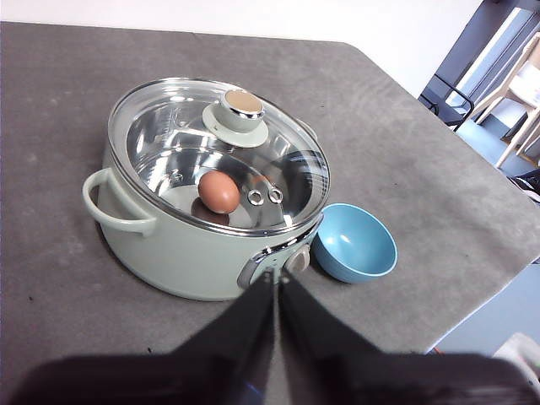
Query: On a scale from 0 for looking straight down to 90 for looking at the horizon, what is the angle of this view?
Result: 48°
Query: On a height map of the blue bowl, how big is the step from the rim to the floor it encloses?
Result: 5.2 centimetres
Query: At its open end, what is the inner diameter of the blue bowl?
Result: 11.5 centimetres
